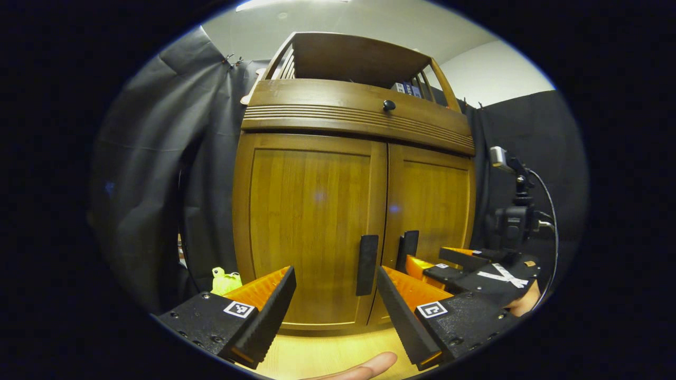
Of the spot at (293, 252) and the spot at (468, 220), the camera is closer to the spot at (293, 252).
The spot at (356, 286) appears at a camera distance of twenty-nine centimetres.
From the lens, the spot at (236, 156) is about twenty-four centimetres away.
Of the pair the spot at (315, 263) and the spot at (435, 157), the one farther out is the spot at (435, 157).
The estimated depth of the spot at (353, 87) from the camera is twenty-nine centimetres.
